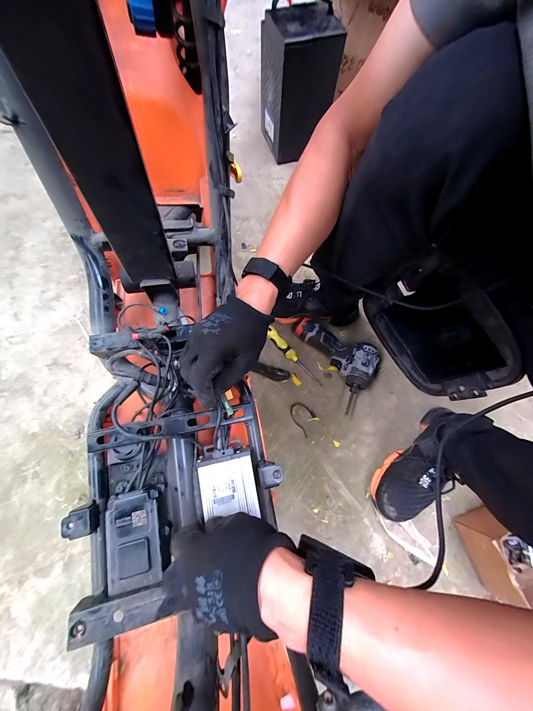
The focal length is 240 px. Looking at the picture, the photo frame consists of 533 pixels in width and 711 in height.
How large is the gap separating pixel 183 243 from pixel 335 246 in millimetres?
222

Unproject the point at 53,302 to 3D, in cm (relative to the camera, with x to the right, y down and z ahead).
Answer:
(-55.0, -13.7, 62.7)

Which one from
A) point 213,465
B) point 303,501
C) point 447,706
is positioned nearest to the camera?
point 447,706

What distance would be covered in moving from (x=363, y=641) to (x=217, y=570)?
0.110 meters

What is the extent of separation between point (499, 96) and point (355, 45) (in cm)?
88.9

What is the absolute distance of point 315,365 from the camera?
1.954 ft

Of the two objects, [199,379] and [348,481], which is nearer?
[199,379]

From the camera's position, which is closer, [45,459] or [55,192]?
[55,192]

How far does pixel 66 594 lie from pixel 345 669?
567 mm

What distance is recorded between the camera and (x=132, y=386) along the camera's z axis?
294 mm

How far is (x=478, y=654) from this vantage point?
132 mm

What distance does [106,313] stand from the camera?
0.358 metres

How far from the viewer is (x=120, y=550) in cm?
26.6

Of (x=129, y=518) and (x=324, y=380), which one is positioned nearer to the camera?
(x=129, y=518)

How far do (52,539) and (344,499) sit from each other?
0.584 m

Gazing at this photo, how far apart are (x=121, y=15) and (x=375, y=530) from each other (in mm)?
883

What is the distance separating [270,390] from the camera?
572 mm

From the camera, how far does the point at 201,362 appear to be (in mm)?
268

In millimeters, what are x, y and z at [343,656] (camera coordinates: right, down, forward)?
(48, 188, 151)

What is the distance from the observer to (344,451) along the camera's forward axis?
1.750 feet

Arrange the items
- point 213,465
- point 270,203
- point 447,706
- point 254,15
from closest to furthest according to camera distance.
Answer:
point 447,706
point 213,465
point 270,203
point 254,15

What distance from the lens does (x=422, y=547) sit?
0.475m

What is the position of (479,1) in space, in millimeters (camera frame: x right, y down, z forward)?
(142, -236, 162)
